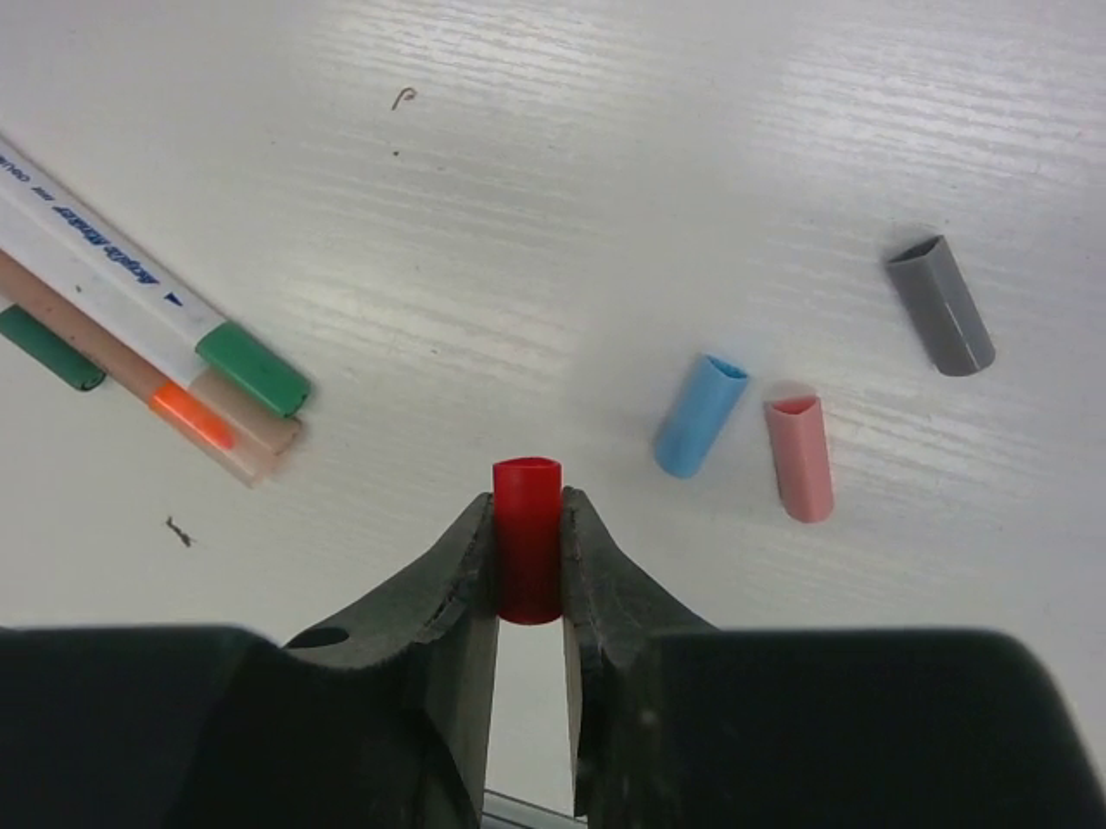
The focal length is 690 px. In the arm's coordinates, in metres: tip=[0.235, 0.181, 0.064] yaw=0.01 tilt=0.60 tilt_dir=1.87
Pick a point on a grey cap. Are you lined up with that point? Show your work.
Grey cap: at (927, 277)
Where the gripper would land if lowered straight down: (567, 443)
Error right in the image ≈ 0.082 m
Error up in the image ≈ 0.046 m
Image right, in the arm's axes = (cos(yaw), sin(yaw)) = (cos(0.01), sin(0.01)) = (1.000, 0.010)
Image up, in the arm's axes = (-sin(yaw), cos(yaw)) = (-0.010, 1.000)
Move = error right × image right + error up × image up = 0.082 × (1.000, 0.010) + 0.046 × (-0.010, 1.000) = (0.082, 0.047) m
New position = tip + move = (0.235, 0.181) + (0.082, 0.047) = (0.317, 0.228) m
Distance to move = √(0.082² + 0.047²) = 0.095 m
Lined up (within 0.02 m)? 0.095 ≥ 0.02, so no
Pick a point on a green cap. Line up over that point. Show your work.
Green cap: at (235, 354)
Where the gripper would land if lowered straight down: (567, 443)
Error right in the image ≈ -0.092 m
Error up in the image ≈ 0.025 m
Image right, in the arm's axes = (cos(yaw), sin(yaw)) = (cos(0.01), sin(0.01)) = (1.000, 0.010)
Image up, in the arm's axes = (-sin(yaw), cos(yaw)) = (-0.010, 1.000)
Move = error right × image right + error up × image up = -0.092 × (1.000, 0.010) + 0.025 × (-0.010, 1.000) = (-0.092, 0.024) m
New position = tip + move = (0.235, 0.181) + (-0.092, 0.024) = (0.143, 0.205) m
Distance to move = √((-0.092)² + 0.024²) = 0.095 m
Lined up already (within 0.02 m)? 0.095 ≥ 0.02, so no
